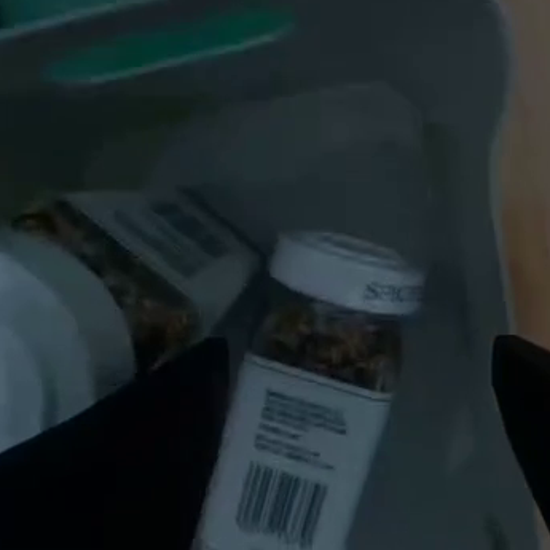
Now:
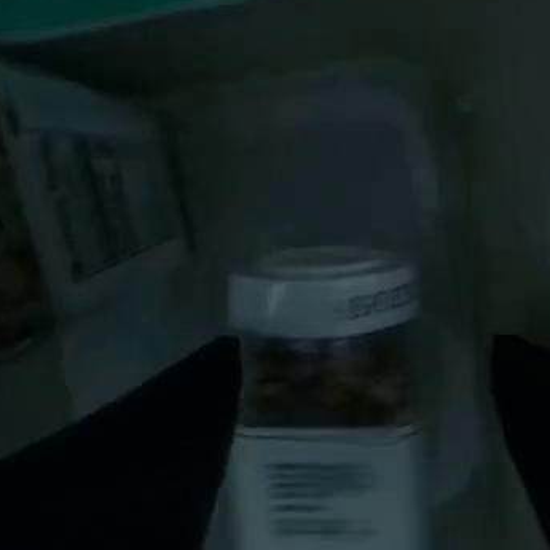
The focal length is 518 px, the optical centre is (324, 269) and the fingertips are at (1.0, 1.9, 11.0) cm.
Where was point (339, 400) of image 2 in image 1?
[336, 359]
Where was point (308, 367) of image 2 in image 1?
[318, 324]
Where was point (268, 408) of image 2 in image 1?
[278, 350]
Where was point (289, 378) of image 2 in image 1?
[300, 329]
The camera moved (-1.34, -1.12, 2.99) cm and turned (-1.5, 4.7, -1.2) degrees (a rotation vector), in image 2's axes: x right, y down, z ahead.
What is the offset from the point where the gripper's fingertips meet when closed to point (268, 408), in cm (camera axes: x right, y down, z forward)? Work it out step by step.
Same point in image 1: (278, 350)
Lens distortion: small
Without the rotation = (278, 350) rotated by (1.5, -4.7, 1.2) degrees = (233, 336)
Disparity in y = 336 - 408 = -72 px
Pixels from centre = 336 - 269 = 67 px
Depth = (focal length * move down - pixels from centre * move ahead) / disparity = (518 * (-1.12) - 67 * 2.99) / (-72) = (-580.16 - 200.33) / (-72) = -780.49 / (-72) = 10.8 cm
Right of the camera = (x - centre x) * depth / focal length = (268 - 324) * 10.8 / 518 = -1.2 cm
Down from the camera = (y - centre y) * depth / focal length = (408 - 269) * 10.8 / 518 = 2.9 cm
Offset = (right, down, depth) - fingertips = (-1.2, 2.9, 10.8) - (1.0, 1.9, 11.0) = (-2.2, 1.0, -0.2) cm
Would closing now pinch that exact spot? maybe
